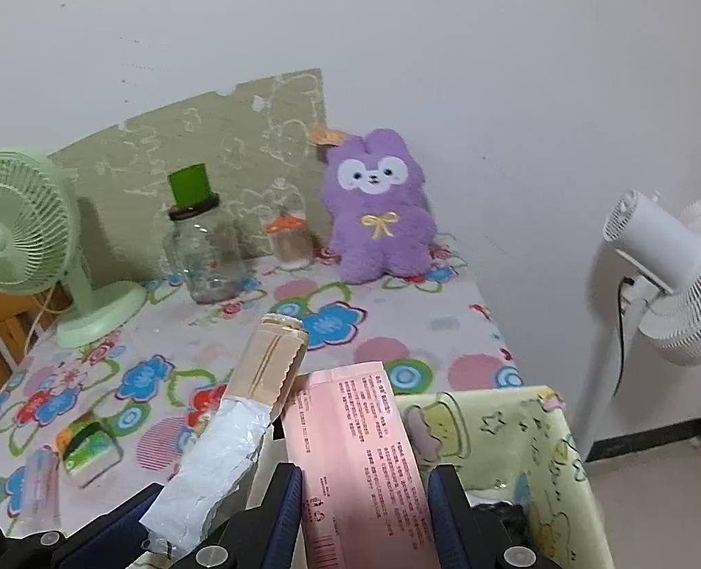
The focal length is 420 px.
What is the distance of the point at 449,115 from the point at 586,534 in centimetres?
58.4

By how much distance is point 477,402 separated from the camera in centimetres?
20.2

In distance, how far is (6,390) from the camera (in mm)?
473

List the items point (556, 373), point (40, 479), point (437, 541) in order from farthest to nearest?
point (556, 373) → point (40, 479) → point (437, 541)

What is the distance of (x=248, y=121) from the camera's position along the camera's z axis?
59.2cm

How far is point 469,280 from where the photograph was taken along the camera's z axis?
0.514m

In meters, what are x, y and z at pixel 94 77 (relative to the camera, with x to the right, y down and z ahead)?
(-0.405, -0.359, 0.533)

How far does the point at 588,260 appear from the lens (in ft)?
2.261

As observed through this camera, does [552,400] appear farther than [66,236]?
No

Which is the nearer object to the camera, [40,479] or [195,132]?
[40,479]

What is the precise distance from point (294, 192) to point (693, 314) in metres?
0.617

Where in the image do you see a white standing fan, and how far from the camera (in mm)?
(691, 272), 470 mm

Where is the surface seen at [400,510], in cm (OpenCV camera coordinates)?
(1.4, 6.2, 10.5)

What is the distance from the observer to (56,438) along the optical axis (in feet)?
1.091

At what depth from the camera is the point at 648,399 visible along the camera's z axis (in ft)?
2.892

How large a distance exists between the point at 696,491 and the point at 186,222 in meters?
1.394

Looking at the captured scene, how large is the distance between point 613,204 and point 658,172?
0.119 m

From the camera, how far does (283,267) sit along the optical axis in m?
0.620
